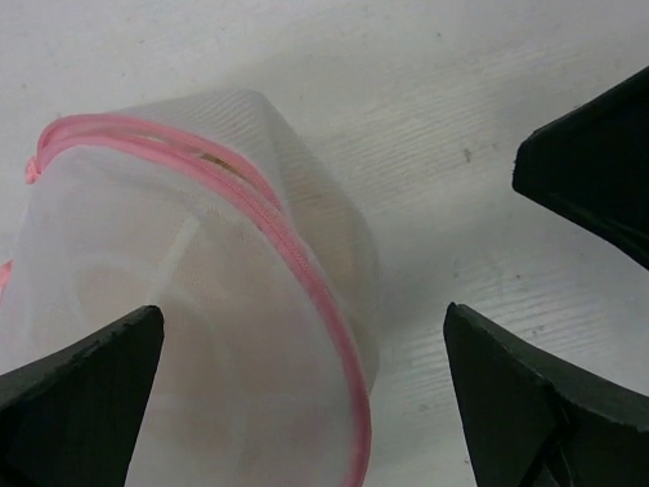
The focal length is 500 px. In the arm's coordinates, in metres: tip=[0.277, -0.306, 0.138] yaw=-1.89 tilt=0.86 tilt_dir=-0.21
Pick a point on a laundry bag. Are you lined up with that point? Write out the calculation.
Laundry bag: pixel (189, 295)
Where the gripper would land, going straight down: (310, 317)
Error right in the image ≈ -0.032 m
Error up in the image ≈ 0.007 m
Image right, in the arm's axes = (cos(yaw), sin(yaw)) = (cos(-1.89), sin(-1.89)) = (-0.314, -0.949)
Image up, in the arm's axes = (-sin(yaw), cos(yaw)) = (0.949, -0.314)
Move = error right * image right + error up * image up = -0.032 * (-0.314, -0.949) + 0.007 * (0.949, -0.314) = (0.017, 0.028) m
New position = tip + move = (0.277, -0.306) + (0.017, 0.028) = (0.294, -0.278) m
Distance to move = sqrt(0.017^2 + 0.028^2) = 0.033 m
Lined up (within 0.02 m)? 0.033 >= 0.02, so no
